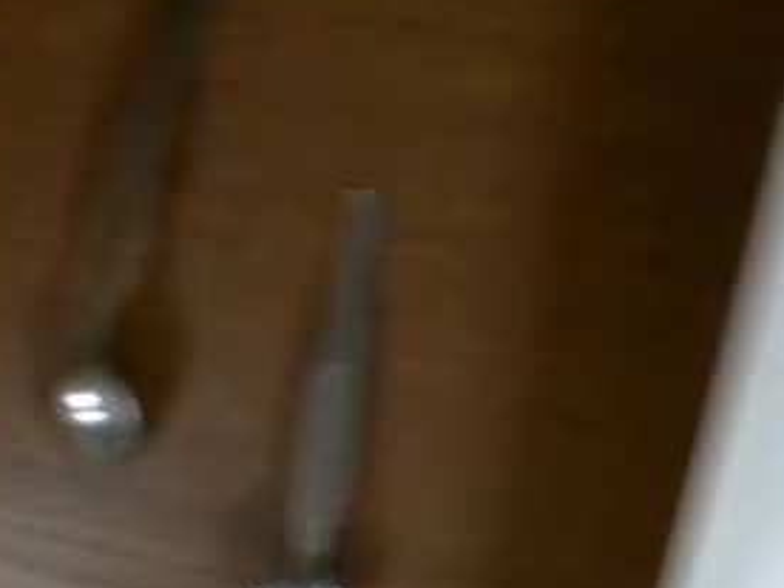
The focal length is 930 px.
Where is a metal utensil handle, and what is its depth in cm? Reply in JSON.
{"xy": [333, 407], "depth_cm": 22.5}
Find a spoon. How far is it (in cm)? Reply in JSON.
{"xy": [98, 413], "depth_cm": 23.8}
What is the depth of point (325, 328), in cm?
21.8
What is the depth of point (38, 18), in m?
0.21
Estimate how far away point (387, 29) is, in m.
0.19
